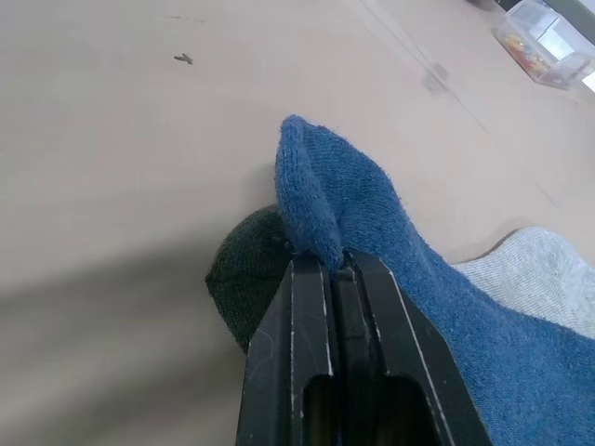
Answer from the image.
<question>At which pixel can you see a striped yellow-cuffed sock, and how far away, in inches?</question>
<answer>Not in this picture.</answer>
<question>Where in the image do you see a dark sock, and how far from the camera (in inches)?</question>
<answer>(244, 277), 4.3 inches</answer>
